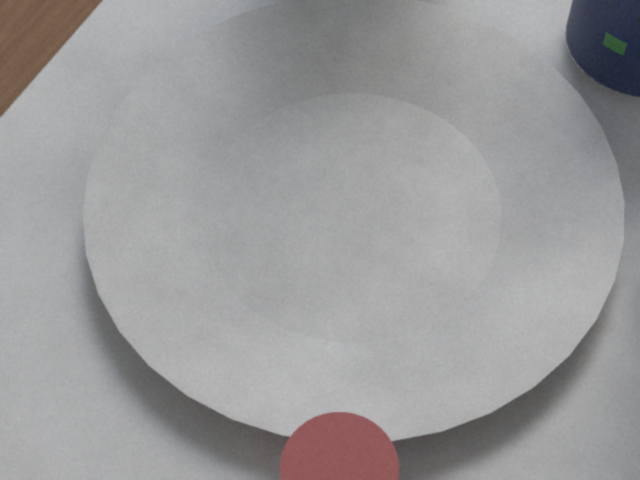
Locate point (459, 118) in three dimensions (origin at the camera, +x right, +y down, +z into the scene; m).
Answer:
(0.057, -0.050, 0.438)

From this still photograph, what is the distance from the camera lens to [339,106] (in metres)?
0.445

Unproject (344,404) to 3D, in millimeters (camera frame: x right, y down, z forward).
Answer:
(8, 56, 363)

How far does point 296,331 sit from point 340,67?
0.124m

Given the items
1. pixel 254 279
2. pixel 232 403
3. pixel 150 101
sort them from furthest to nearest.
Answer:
pixel 150 101 → pixel 254 279 → pixel 232 403

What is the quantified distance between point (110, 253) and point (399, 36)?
15.5cm

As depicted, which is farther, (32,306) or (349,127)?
(349,127)

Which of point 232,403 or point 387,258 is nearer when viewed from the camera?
point 232,403

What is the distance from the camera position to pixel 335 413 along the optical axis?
306mm

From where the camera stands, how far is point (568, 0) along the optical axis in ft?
1.574

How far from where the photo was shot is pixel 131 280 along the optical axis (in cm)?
39.0

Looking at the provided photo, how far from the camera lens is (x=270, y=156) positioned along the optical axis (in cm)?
43.2

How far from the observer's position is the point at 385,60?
450 mm

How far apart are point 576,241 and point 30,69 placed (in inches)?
48.36

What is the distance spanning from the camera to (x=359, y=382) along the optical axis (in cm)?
37.0

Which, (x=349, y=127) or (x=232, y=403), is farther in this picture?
(x=349, y=127)

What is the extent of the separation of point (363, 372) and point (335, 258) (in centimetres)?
5.2

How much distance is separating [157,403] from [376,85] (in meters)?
0.163

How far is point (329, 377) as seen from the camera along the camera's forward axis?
37.2 centimetres

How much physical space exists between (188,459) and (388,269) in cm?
10.2

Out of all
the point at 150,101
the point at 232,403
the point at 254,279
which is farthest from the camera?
the point at 150,101

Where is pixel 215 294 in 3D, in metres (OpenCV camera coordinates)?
(-0.039, 0.020, 0.396)

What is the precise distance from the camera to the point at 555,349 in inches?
14.51
